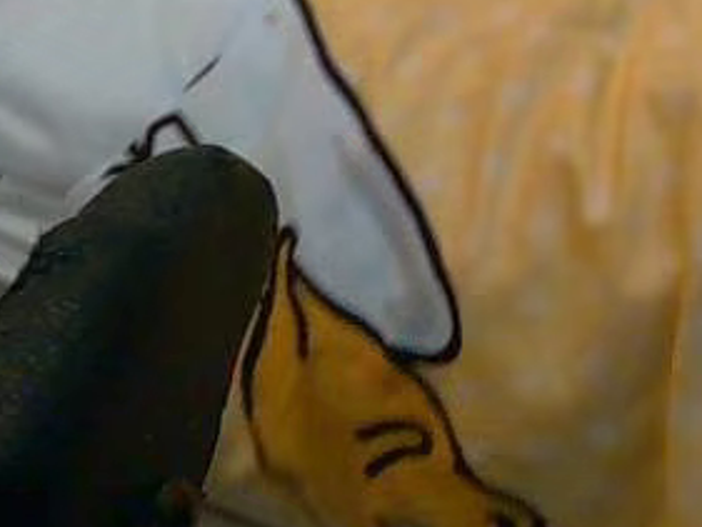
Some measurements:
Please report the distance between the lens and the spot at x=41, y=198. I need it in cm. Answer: 49.9
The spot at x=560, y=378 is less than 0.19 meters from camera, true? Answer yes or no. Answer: No
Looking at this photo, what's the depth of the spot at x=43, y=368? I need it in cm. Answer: 6.8
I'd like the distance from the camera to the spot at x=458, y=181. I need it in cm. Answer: 35.4
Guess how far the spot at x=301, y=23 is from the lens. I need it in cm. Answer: 42.3
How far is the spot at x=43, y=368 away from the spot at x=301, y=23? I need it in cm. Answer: 37.0
